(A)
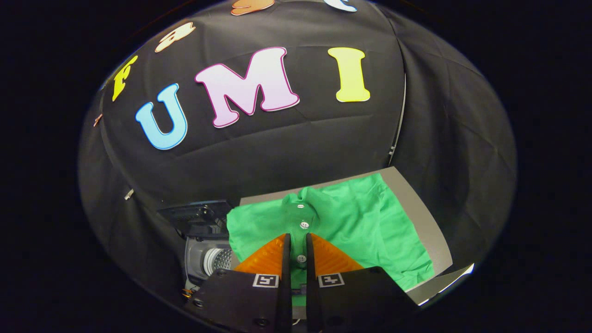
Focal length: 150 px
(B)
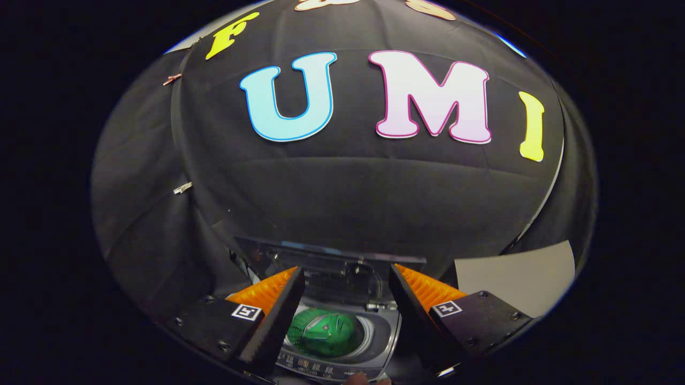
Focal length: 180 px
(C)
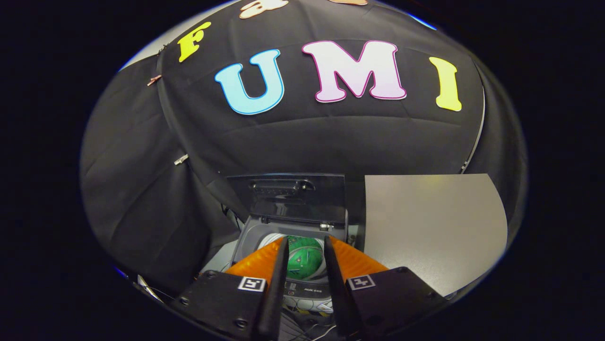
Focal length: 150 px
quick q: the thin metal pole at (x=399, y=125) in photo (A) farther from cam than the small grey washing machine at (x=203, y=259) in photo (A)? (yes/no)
yes

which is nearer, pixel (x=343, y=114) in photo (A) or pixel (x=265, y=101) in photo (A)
pixel (x=265, y=101) in photo (A)

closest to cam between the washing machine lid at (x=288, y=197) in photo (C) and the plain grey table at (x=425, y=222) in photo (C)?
the plain grey table

